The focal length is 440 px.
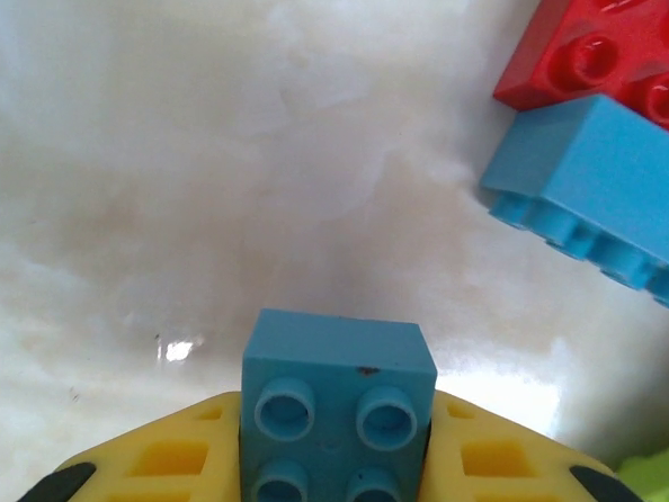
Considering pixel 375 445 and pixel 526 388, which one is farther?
pixel 526 388

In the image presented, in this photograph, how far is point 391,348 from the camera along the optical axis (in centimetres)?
7.4

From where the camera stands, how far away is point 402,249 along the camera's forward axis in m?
0.110

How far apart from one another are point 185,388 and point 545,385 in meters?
0.096

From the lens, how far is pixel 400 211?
0.108 m

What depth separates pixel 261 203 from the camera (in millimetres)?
107

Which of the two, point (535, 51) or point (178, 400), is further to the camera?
point (178, 400)

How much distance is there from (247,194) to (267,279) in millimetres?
22

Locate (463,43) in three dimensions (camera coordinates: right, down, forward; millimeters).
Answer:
(29, -47, 101)

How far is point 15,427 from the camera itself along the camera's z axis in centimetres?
11.6

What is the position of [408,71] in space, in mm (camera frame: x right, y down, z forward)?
(17, -41, 102)

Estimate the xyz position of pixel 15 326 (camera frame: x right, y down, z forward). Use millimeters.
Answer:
(-82, 19, 111)

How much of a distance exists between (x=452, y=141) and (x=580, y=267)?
0.153 feet

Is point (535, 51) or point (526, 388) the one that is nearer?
point (535, 51)

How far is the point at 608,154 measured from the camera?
3.00 inches

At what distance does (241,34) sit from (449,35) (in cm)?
4.7

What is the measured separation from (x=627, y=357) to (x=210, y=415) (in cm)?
10.8

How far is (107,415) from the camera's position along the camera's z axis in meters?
0.116

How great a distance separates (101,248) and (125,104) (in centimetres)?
3.5

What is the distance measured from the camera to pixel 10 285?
0.108 metres

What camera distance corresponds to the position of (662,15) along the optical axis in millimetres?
82
